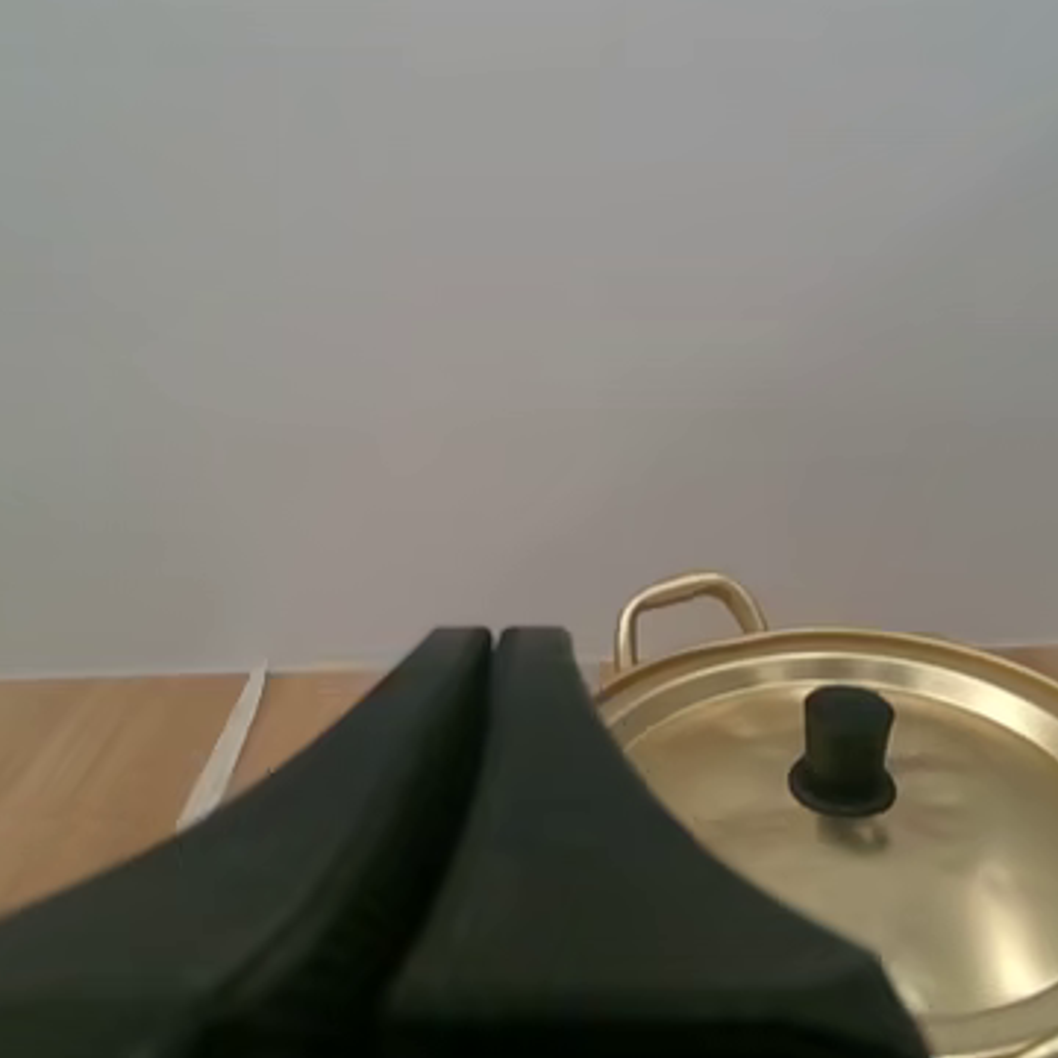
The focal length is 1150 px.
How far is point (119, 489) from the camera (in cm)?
48.3
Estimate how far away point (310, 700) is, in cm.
48.9
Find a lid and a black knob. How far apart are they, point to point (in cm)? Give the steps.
Lid: pixel (930, 794), depth ~ 29.5 cm
Black knob: pixel (844, 780), depth ~ 28.7 cm
Difference in the image plane ~ 2.5 cm
Depth difference = 29.5 - 28.7 = 0.8 cm
Total distance = sqrt(difference in the image plane**2 + depth difference**2) = sqrt(2.5**2 + 0.8**2) = 2.6 cm
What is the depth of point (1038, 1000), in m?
0.231
